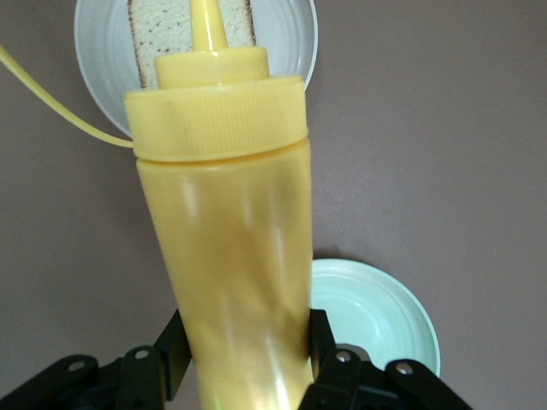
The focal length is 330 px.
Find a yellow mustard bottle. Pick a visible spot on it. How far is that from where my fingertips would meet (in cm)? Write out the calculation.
Where the fingertips would meet: pixel (253, 326), depth ≈ 16.4 cm
Yellow mustard bottle: pixel (220, 130), depth ≈ 7.6 cm
Ahead = object depth − fingertip depth = 7.6 − 16.4 = -8.8 cm
Right of the fingertips ≈ -0.2 cm
Down from the fingertips ≈ -7.7 cm
Total distance = √(ahead² + right² + down²) = √((-8.8)² + (-0.2)² + (-7.7)²) = 11.7 cm
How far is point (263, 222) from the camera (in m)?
0.087
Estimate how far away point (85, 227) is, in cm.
30.8
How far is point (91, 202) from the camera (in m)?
0.307
